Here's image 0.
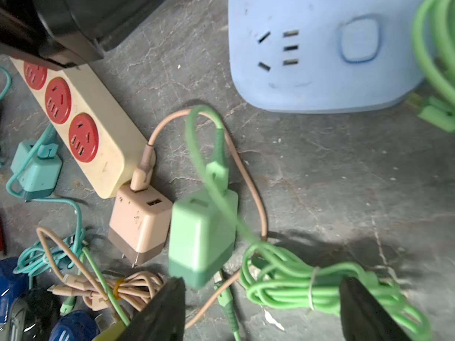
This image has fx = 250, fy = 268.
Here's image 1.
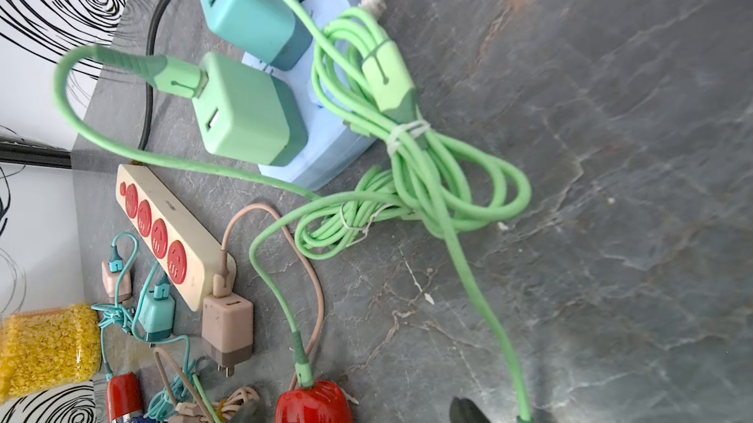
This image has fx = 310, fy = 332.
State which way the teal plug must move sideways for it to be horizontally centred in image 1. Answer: right
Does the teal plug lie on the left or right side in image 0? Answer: left
